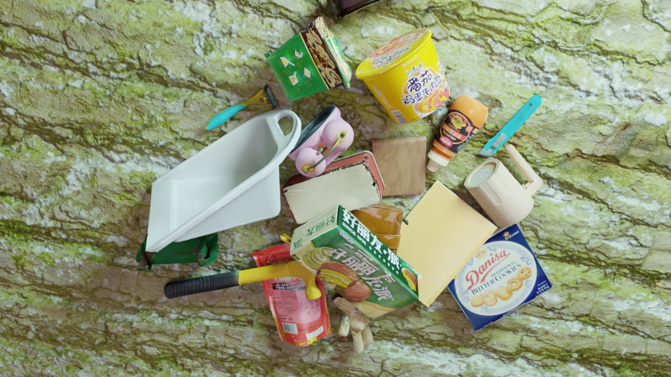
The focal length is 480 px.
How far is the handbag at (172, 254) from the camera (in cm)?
86.3
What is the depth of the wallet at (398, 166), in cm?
90.0
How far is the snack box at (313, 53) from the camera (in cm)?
79.3
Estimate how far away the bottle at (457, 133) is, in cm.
87.1
